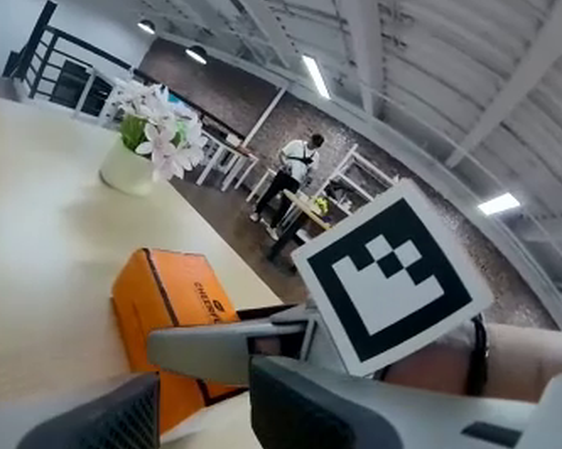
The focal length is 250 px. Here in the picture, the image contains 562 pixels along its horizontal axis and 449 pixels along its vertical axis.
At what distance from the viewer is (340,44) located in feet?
11.666

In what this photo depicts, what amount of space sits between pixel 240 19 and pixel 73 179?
5.115m

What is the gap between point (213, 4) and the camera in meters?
3.671

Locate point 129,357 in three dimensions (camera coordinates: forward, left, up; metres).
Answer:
(0.175, 0.125, -0.116)

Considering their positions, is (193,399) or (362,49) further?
(362,49)

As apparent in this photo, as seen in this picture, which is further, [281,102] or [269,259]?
[281,102]

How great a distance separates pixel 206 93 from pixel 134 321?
610.5 cm

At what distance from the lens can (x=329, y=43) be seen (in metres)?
3.678

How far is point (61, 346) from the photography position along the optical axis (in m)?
0.135

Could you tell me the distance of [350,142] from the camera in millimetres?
5106

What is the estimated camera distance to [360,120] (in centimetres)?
505.6

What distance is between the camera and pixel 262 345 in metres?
0.128

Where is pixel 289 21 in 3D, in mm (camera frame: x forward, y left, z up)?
(3611, -317, 3238)

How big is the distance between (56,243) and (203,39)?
666.4cm

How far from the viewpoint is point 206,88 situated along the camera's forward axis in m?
5.263

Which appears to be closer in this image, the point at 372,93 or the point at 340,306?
the point at 340,306

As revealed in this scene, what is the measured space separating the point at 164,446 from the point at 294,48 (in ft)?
18.082

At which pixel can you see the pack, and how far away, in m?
(178, 302), 0.183 m
